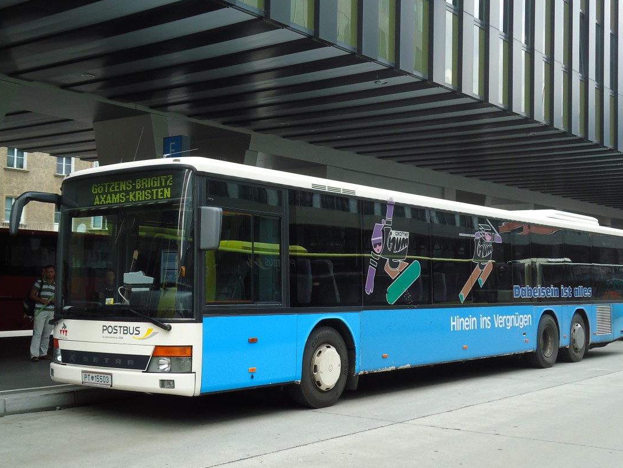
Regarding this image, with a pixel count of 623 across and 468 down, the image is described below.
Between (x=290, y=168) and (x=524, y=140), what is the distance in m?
6.16

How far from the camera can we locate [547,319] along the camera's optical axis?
1475 centimetres

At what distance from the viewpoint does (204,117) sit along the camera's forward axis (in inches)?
645

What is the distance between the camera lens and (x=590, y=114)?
2211 centimetres

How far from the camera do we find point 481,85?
16254mm

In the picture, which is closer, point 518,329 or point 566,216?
point 518,329

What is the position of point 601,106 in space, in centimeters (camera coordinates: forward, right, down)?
(2331, 881, -387)

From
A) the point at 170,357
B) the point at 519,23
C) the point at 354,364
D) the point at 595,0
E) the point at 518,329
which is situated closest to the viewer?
the point at 170,357

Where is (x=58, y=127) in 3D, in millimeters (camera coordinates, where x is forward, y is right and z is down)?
(17423, -5770, -2426)

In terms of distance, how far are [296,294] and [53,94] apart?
292 inches

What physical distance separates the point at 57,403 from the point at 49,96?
686 centimetres

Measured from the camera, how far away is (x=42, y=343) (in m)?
13.3

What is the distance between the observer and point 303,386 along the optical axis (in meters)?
9.31

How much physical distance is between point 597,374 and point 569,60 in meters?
11.7

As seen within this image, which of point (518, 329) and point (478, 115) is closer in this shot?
point (518, 329)

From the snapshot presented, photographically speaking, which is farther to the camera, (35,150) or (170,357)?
(35,150)

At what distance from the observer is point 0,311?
1989 centimetres

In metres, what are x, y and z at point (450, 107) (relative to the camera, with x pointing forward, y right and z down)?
(16.19, 2.93, -2.67)

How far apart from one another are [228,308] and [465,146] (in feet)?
43.3

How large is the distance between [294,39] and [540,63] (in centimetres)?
1064

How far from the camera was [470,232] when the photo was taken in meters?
12.7

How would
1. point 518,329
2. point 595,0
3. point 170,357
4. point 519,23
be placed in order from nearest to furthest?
point 170,357
point 518,329
point 519,23
point 595,0

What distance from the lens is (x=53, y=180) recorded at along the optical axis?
4568 cm
